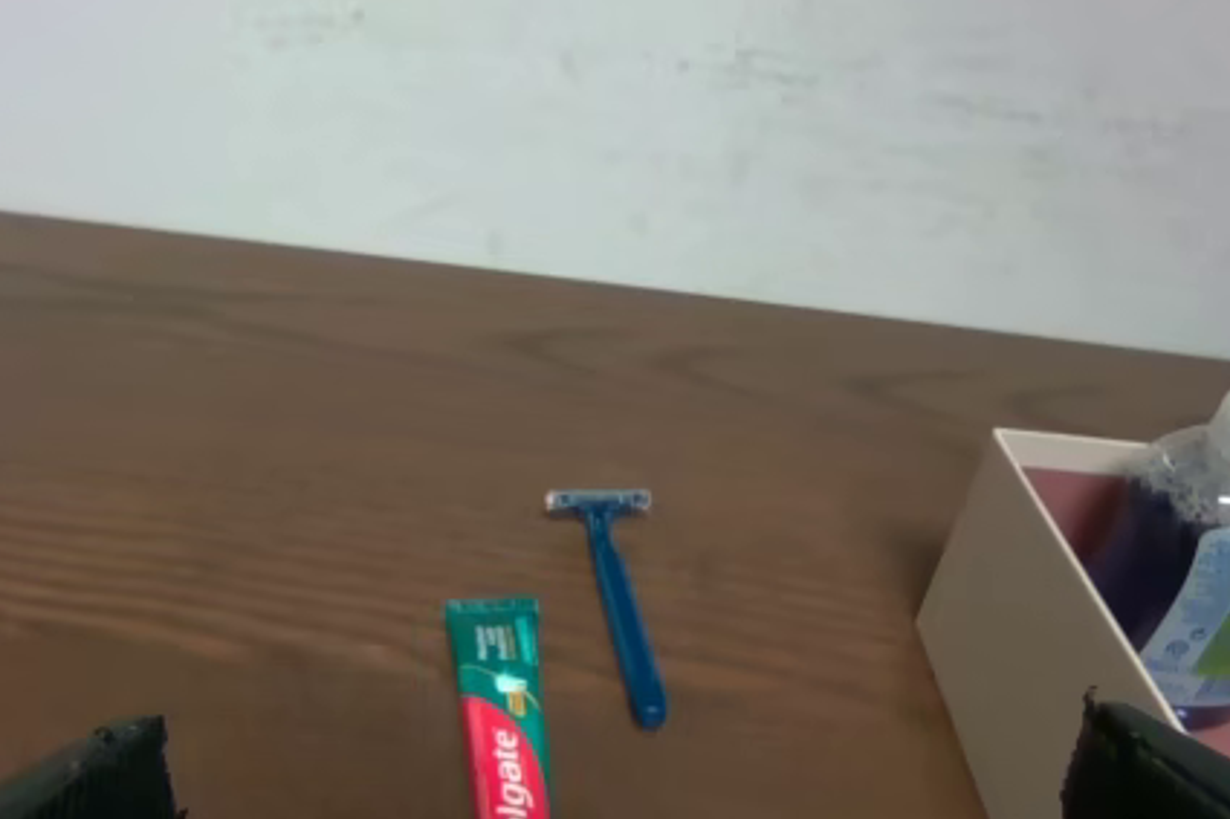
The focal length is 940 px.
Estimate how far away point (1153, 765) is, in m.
0.075
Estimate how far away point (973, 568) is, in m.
0.323
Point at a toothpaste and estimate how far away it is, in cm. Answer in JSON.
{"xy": [490, 623], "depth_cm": 32.6}
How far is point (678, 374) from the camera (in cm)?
52.4
